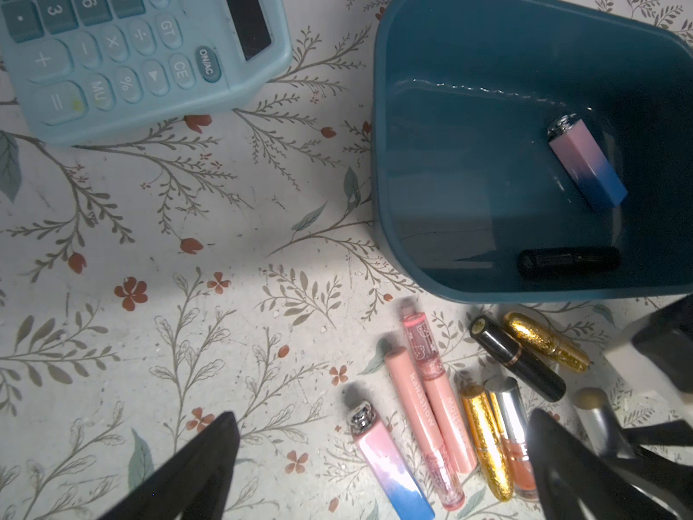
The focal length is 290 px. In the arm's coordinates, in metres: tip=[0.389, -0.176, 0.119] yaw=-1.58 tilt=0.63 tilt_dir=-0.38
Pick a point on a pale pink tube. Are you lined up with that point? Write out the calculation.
Pale pink tube: at (419, 334)
Going straight down, the gripper lands at: (341, 359)
Error right in the image ≈ 0.049 m
Error up in the image ≈ 0.015 m
Image right, in the arm's axes = (cos(yaw), sin(yaw)) = (cos(-1.58), sin(-1.58)) = (-0.009, -1.000)
Image up, in the arm's axes = (-sin(yaw), cos(yaw)) = (1.000, -0.009)
Move = error right * image right + error up * image up = 0.049 * (-0.009, -1.000) + 0.015 * (1.000, -0.009) = (0.015, -0.049) m
Goal = tip + move = (0.389, -0.176) + (0.015, -0.049) = (0.404, -0.225) m
Length of the move = sqrt(0.015^2 + (-0.049)^2) = 0.051 m
Lined up (within 0.02 m)? 0.051 >= 0.02, so no
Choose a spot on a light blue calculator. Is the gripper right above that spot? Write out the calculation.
Light blue calculator: at (110, 66)
Going straight down, the gripper lands at: (341, 359)
Error right in the image ≈ -0.128 m
Error up in the image ≈ 0.154 m
Image right, in the arm's axes = (cos(yaw), sin(yaw)) = (cos(-1.58), sin(-1.58)) = (-0.009, -1.000)
Image up, in the arm's axes = (-sin(yaw), cos(yaw)) = (1.000, -0.009)
Move = error right * image right + error up * image up = -0.128 * (-0.009, -1.000) + 0.154 * (1.000, -0.009) = (0.155, 0.127) m
Goal = tip + move = (0.389, -0.176) + (0.155, 0.127) = (0.544, -0.049) m
Length of the move = sqrt(0.155^2 + 0.127^2) = 0.200 m
Lined up (within 0.02 m)? 0.200 >= 0.02, so no
